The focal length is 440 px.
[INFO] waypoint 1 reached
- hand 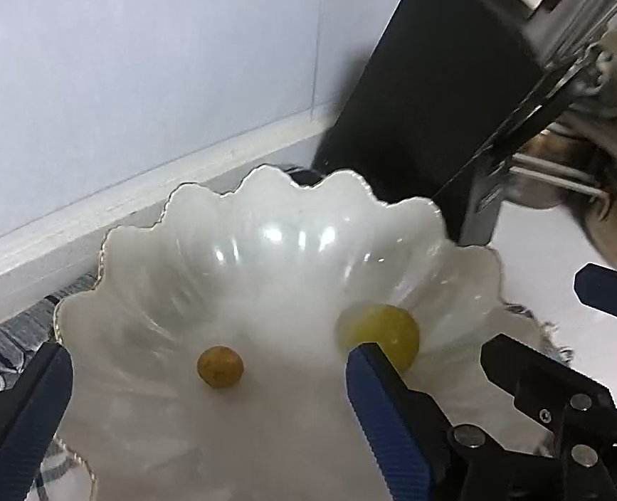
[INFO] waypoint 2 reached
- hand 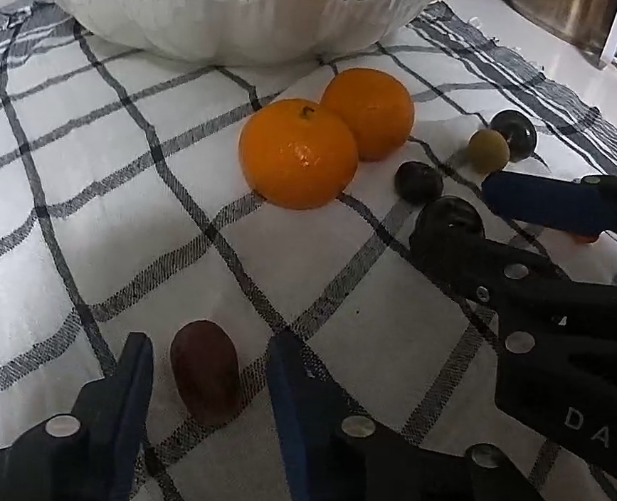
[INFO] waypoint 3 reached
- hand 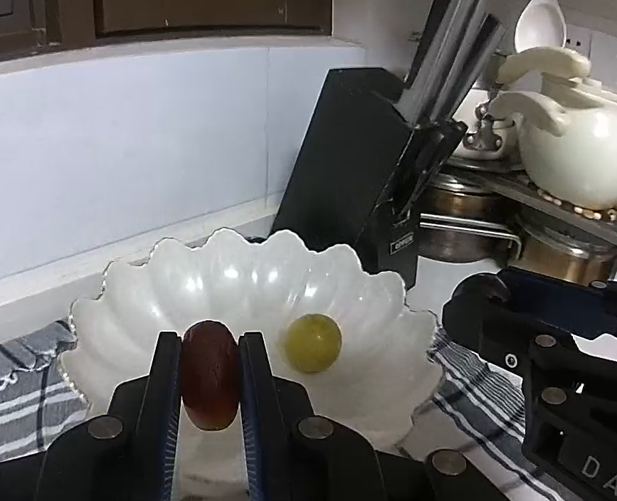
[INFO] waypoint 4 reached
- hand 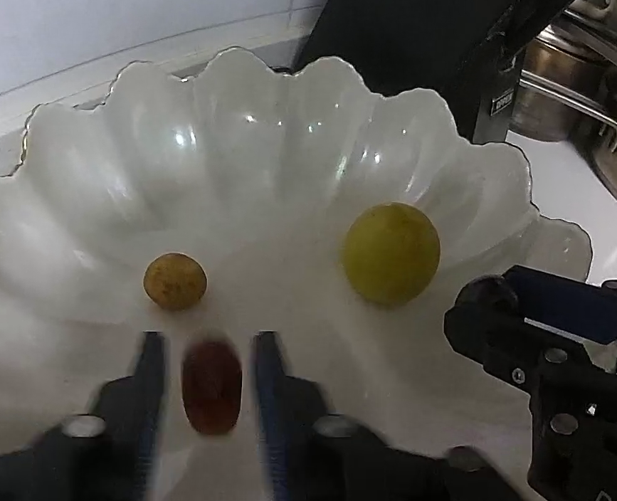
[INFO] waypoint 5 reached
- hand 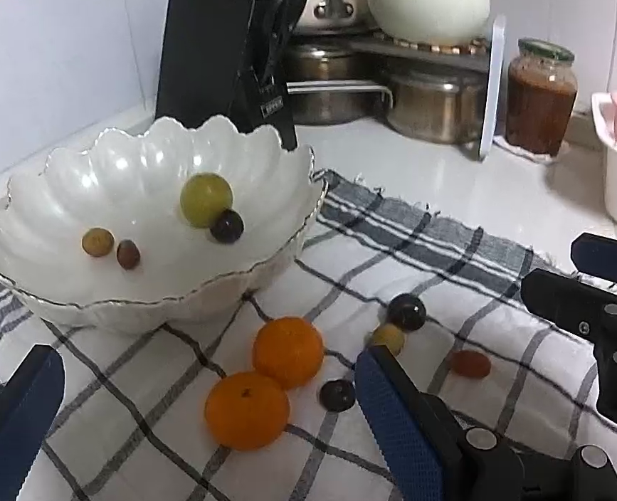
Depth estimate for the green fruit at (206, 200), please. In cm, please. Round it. Close to 37 cm.
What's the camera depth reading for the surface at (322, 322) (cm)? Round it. 32 cm from the camera.
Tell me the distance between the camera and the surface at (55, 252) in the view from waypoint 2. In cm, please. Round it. That's 15 cm.
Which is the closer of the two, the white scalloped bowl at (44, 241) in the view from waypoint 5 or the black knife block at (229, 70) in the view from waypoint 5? That's the white scalloped bowl.
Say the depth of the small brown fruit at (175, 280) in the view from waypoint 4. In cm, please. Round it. Its depth is about 19 cm.
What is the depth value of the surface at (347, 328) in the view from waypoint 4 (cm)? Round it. That's 21 cm.
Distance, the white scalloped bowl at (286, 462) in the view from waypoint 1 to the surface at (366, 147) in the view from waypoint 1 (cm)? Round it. 25 cm or so.
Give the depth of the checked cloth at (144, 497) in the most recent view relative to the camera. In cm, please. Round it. Around 20 cm.
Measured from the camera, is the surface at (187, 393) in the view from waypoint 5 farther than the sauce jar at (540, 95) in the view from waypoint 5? No
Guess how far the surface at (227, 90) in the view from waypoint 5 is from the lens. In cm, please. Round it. Roughly 43 cm.
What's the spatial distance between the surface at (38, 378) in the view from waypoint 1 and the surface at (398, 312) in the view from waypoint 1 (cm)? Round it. Just about 22 cm.
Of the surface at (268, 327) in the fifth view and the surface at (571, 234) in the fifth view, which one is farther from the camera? The surface at (571, 234) in the fifth view lies farther out.
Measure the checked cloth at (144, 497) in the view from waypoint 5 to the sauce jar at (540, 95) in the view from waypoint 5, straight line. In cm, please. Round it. 59 cm or so.
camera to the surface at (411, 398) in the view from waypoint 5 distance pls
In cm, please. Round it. 10 cm from the camera.
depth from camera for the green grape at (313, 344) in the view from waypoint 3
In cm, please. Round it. 35 cm.
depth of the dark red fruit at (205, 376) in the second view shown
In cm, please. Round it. About 12 cm.
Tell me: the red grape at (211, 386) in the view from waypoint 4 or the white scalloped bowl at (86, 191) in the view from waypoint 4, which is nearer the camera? Closer: the red grape
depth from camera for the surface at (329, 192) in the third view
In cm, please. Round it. Estimated at 44 cm.
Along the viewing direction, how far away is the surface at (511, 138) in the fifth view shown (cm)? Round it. 56 cm, roughly.
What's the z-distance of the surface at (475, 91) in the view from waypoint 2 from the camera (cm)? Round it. Somewhere near 27 cm.
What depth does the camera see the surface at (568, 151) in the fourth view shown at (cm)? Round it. About 40 cm from the camera.
